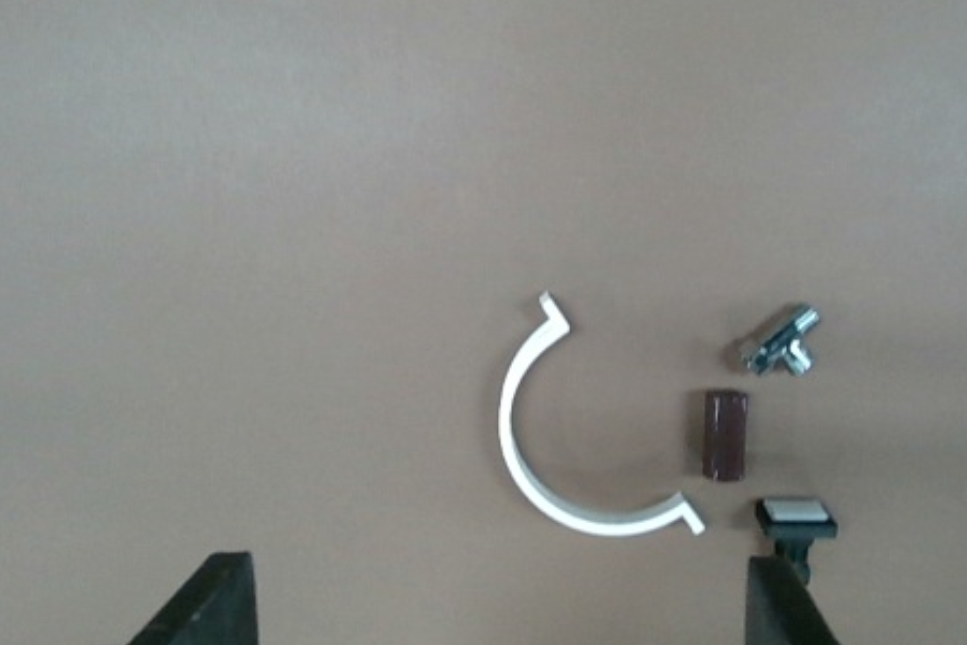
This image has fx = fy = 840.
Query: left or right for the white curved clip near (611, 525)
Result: right
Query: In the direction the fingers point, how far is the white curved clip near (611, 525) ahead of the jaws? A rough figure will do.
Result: 41 cm
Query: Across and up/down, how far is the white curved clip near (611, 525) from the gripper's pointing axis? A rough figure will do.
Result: right by 5 cm, down by 14 cm
